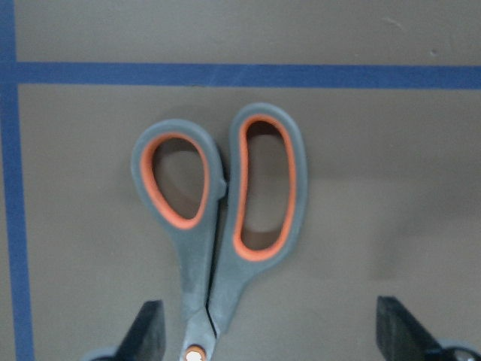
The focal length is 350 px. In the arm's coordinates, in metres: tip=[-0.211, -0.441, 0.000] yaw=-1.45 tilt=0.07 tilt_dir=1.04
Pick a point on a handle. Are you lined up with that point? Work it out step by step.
Handle: pixel (239, 263)
Spot straight below the gripper: (268, 300)
Error right in the image: about -0.013 m
Error up in the image: about 0.021 m
Image right, in the arm's axes = (cos(yaw), sin(yaw)) = (cos(-1.45), sin(-1.45)) = (0.121, -0.993)
Image up, in the arm's axes = (-sin(yaw), cos(yaw)) = (0.993, 0.121)
Move = error right * image right + error up * image up = -0.013 * (0.121, -0.993) + 0.021 * (0.993, 0.121) = (0.019, 0.015) m
Goal = tip + move = (-0.211, -0.441) + (0.019, 0.015) = (-0.192, -0.426) m
Length of the move = sqrt(0.019^2 + 0.015^2) = 0.024 m
Lined up (within 0.02 m)? 0.024 >= 0.02, so no
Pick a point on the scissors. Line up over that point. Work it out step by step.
Scissors: pixel (209, 302)
Spot straight below the gripper: (268, 300)
Error right in the image: about -0.028 m
Error up in the image: about 0.000 m
Image right, in the arm's axes = (cos(yaw), sin(yaw)) = (cos(-1.45), sin(-1.45)) = (0.121, -0.993)
Image up, in the arm's axes = (-sin(yaw), cos(yaw)) = (0.993, 0.121)
Move = error right * image right + error up * image up = -0.028 * (0.121, -0.993) + 0.000 * (0.993, 0.121) = (-0.003, 0.028) m
Goal = tip + move = (-0.211, -0.441) + (-0.003, 0.028) = (-0.214, -0.413) m
Length of the move = sqrt((-0.003)^2 + 0.028^2) = 0.028 m
Already lined up (within 0.02 m)? 0.028 >= 0.02, so no
